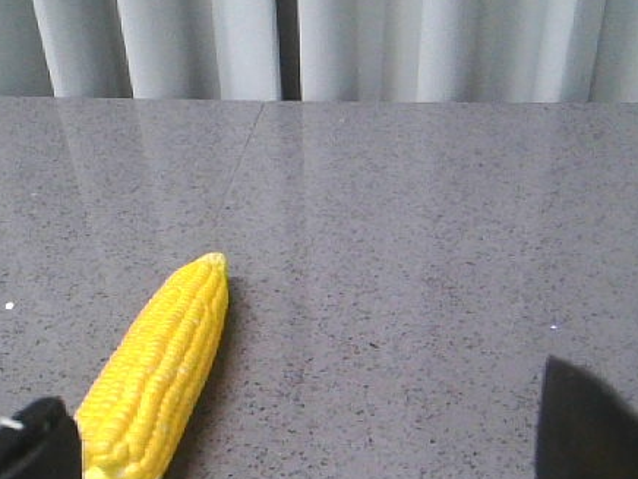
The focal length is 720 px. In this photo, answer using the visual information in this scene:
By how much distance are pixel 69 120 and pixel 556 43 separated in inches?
18.43

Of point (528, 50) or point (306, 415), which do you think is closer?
point (306, 415)

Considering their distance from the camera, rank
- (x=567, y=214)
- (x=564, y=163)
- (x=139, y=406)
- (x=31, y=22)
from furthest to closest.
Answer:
(x=31, y=22) → (x=564, y=163) → (x=567, y=214) → (x=139, y=406)

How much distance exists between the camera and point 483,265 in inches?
18.95

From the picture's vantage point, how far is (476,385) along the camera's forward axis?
0.390 m

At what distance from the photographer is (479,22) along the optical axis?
696 millimetres

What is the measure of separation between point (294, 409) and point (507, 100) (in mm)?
467

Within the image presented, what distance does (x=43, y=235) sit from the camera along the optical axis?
52.4 cm

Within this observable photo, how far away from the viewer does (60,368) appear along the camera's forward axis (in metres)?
0.405

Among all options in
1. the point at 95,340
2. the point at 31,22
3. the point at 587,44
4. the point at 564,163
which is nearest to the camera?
the point at 95,340

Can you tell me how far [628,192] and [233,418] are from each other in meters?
0.358

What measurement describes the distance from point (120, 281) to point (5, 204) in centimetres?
15.8

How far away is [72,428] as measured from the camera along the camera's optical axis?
11.1 centimetres

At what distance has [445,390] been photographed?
387 mm

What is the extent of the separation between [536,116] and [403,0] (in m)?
0.165

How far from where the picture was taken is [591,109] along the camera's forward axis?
688mm

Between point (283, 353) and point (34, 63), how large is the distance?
1.687ft

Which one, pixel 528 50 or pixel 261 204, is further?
pixel 528 50

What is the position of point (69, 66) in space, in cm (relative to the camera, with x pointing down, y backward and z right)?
(-17.7, -73.7, -25.6)

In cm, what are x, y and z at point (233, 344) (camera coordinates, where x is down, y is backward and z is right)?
(6.2, -42.1, -5.0)

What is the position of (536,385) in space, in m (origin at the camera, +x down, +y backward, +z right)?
(0.078, -0.389, 0.116)

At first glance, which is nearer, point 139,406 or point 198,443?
point 139,406

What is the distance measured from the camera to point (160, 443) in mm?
314
